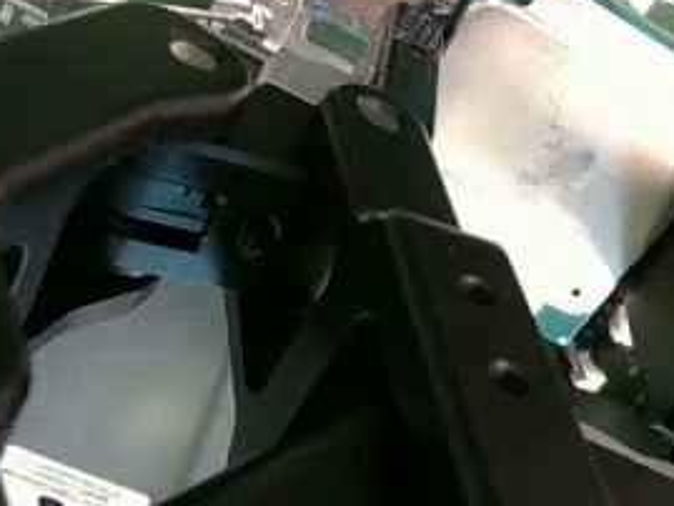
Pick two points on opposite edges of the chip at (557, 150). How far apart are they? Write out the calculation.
True size ≈ 4.2 cm
Edge pixels: (440, 69), (662, 223)
Apparent size = √((662 − 440)² + (223 − 69)²) = 270 px
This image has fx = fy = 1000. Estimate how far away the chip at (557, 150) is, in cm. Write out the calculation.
Depth = focal length × true size ÷ apparent size = 1000 × 4.2 ÷ 270 = 15.6 cm
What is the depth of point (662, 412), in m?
0.14
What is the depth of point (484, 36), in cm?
13.9
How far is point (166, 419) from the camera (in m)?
0.22
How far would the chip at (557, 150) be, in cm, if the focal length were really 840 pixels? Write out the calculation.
Depth = focal length × true size ÷ apparent size = 840 × 4.2 ÷ 270 = 13.1 cm
